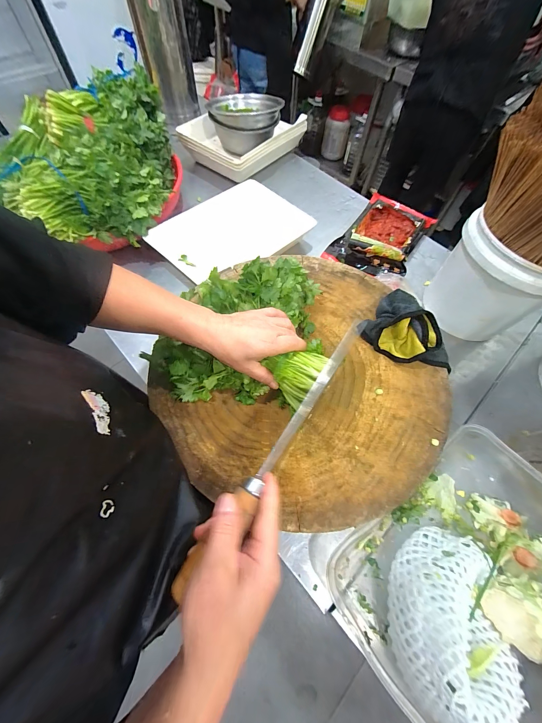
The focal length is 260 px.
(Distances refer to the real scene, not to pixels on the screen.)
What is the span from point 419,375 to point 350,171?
2.03 meters

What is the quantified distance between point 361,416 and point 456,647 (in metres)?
0.26

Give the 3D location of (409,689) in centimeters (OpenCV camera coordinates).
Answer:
(16.4, 38.9, 30.2)

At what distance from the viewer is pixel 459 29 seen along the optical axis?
2.875 feet

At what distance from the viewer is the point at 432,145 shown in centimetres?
128.6

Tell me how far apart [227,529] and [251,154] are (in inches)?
34.49

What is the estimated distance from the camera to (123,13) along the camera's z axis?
1.75m

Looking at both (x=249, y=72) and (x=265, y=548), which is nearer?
(x=265, y=548)

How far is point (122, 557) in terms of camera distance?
0.18 metres

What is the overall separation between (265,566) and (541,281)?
53.7 cm

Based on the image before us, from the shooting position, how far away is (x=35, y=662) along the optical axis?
12.8cm

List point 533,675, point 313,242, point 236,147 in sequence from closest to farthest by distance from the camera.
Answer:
point 533,675 → point 313,242 → point 236,147

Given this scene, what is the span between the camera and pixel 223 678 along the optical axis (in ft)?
0.55

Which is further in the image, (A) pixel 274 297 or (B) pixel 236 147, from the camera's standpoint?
(B) pixel 236 147

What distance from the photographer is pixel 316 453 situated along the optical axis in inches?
13.92

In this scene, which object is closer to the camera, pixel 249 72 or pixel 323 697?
pixel 323 697

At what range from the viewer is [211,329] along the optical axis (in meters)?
0.30

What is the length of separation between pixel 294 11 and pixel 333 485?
1.94 m

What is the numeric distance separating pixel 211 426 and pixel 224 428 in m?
0.02

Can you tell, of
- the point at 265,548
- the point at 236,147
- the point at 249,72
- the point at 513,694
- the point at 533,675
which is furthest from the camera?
the point at 249,72

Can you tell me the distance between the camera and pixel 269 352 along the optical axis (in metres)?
0.32

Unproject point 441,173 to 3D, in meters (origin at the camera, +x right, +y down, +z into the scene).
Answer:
(0.913, -1.002, 1.415)

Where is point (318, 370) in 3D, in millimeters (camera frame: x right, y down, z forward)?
(58, 12, 323)
